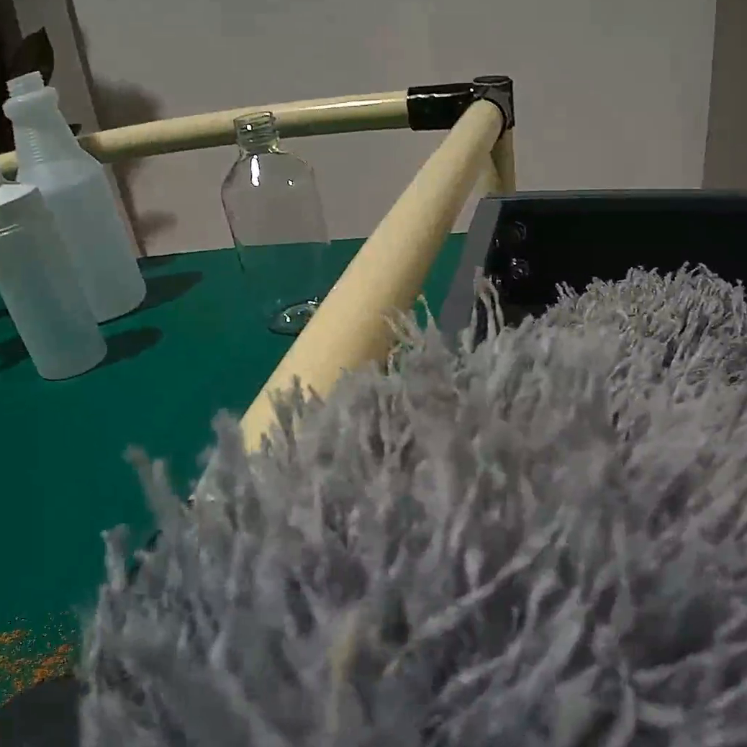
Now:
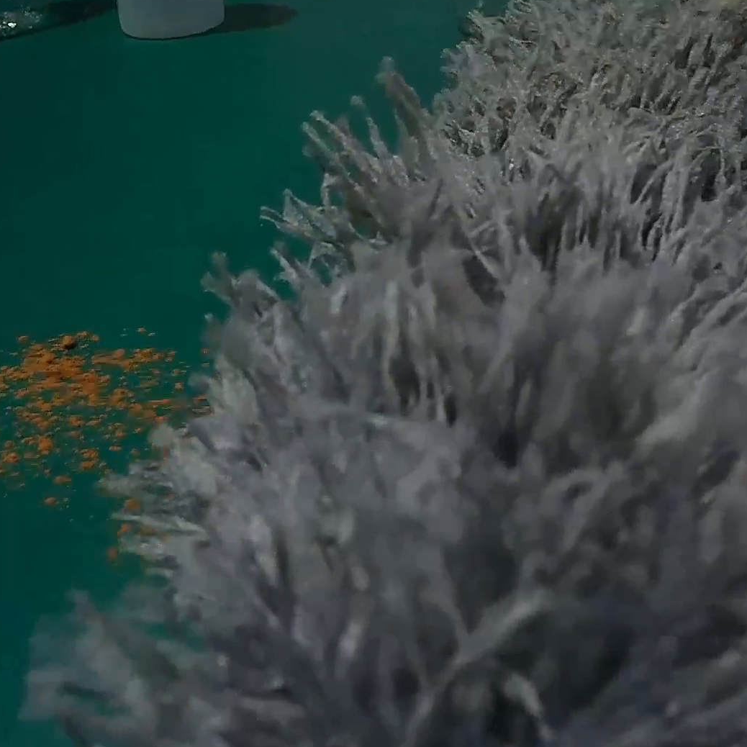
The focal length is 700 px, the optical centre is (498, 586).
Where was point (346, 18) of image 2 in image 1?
[190, 333]
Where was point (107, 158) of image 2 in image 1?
[17, 496]
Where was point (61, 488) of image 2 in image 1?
out of view
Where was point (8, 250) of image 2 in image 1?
out of view
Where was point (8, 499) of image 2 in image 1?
out of view
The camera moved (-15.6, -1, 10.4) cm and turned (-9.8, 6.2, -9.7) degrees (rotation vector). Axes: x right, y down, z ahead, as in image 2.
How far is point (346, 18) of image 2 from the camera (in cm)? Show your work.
Same point in image 1: (190, 333)
Lens distortion: too large to triangulate
Depth by eye ≈ 32.6 cm
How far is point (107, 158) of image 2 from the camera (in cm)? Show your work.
Same point in image 1: (17, 496)
Lens distortion: too large to triangulate
Depth by eye ≈ 21.8 cm
